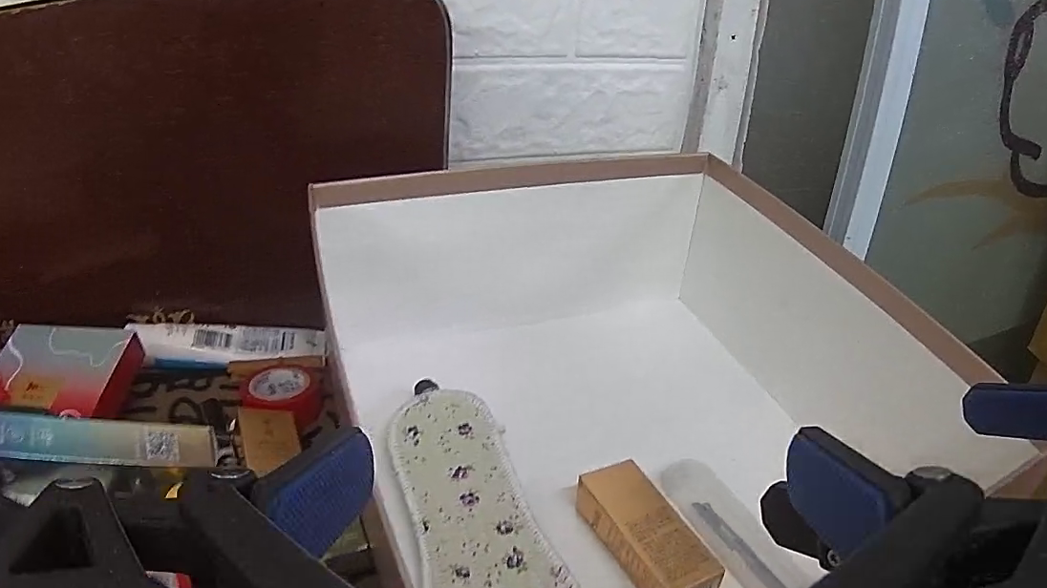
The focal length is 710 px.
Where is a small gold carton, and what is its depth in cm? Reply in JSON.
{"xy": [649, 528], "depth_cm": 31.6}
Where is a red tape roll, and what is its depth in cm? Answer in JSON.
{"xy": [281, 389], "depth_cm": 36.7}
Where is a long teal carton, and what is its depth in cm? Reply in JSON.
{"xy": [64, 437], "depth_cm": 24.3}
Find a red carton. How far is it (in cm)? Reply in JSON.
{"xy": [69, 370], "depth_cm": 32.0}
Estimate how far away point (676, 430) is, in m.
0.411
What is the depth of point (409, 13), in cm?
38.7
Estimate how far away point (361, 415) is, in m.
0.386
